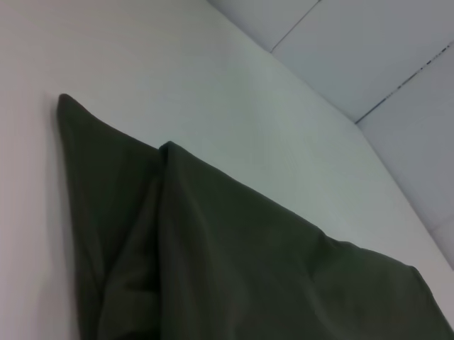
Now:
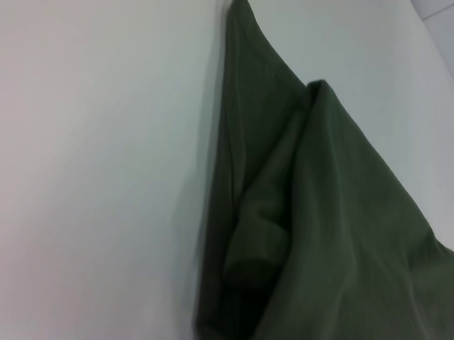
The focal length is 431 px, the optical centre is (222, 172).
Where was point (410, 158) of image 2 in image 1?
[291, 176]
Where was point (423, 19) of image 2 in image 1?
[270, 51]
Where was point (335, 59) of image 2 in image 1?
[188, 116]
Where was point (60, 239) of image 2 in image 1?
out of view
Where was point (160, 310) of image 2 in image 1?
out of view
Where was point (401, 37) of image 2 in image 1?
[253, 75]
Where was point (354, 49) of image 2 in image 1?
[206, 101]
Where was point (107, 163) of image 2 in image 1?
out of view
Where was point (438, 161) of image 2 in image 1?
[321, 168]
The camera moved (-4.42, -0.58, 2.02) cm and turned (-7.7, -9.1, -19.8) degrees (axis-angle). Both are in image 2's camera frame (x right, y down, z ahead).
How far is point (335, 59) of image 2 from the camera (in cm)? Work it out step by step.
Match in image 1: (188, 116)
Lens distortion: small
Corrected for the turn = (188, 116) rotated by (7.7, 9.1, 19.8) degrees = (287, 60)
Parallax in x = 287 − 335 = -48 px
Pixels from centre = 287 − 222 = 65 px
Depth = (focal length × move right − pixels from centre × move ahead) ÷ parallax = (431 × (-4.42) − 65 × 2.02) ÷ (-48) = (-1905.02 − 131.3) ÷ (-48) = -2036.32 ÷ (-48) = 42.4 cm
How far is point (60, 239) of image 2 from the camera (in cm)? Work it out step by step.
Match in image 1: out of view, so can't triangulate
Depth by eye ≈ 15.0 cm
